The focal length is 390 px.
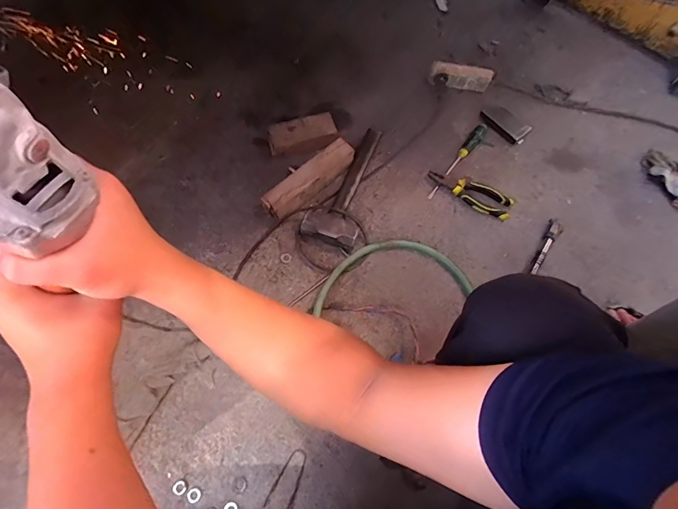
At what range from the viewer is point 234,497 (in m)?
0.63

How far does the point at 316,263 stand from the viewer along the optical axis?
796 mm

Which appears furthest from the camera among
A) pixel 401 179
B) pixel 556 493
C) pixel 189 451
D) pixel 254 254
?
pixel 401 179

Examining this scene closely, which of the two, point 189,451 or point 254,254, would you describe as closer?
point 189,451

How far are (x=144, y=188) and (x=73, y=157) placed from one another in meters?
0.65

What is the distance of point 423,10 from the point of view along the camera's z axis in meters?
1.12

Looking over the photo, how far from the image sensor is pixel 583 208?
865mm

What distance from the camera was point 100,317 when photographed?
311mm

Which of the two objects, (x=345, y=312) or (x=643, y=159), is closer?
(x=345, y=312)

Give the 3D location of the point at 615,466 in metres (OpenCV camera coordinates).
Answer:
(0.157, 0.120, 0.219)

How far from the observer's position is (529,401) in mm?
277

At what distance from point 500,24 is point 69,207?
1188 mm

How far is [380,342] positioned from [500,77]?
77.8 cm

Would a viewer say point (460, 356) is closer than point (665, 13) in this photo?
Yes

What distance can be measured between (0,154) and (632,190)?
3.584ft

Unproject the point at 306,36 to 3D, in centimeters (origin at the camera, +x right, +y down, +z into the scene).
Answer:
(-9.2, -61.4, 109.1)

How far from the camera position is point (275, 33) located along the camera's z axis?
1101mm

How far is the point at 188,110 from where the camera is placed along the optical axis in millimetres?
933

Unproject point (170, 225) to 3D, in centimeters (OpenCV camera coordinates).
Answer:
(-34.7, -5.9, 79.7)

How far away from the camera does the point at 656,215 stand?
0.85 m

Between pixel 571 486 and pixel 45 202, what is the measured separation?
350 millimetres

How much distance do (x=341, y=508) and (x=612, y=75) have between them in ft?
3.90

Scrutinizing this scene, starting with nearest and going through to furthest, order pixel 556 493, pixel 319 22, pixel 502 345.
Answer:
pixel 556 493 < pixel 502 345 < pixel 319 22
